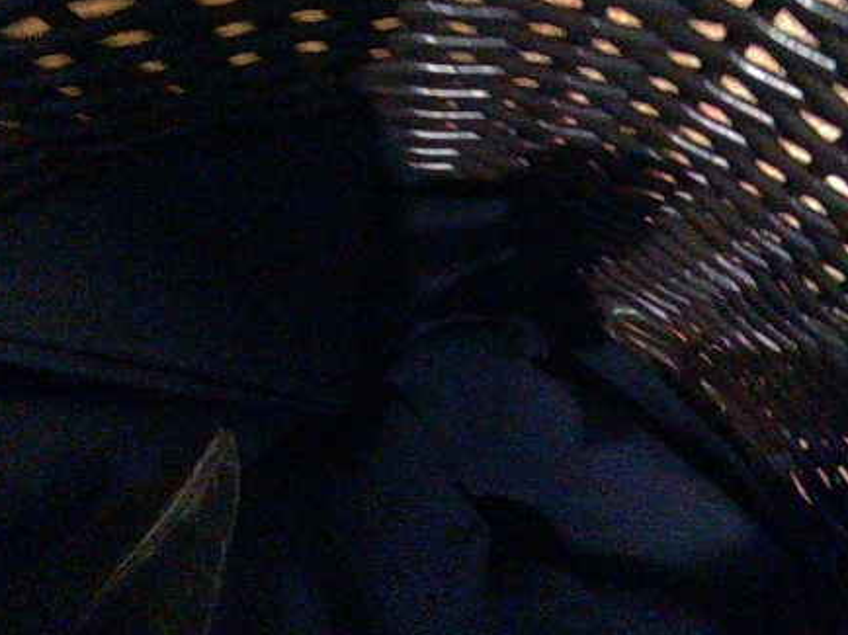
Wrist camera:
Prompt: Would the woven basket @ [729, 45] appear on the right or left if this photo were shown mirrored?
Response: left

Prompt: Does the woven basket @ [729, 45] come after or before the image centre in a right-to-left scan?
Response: before

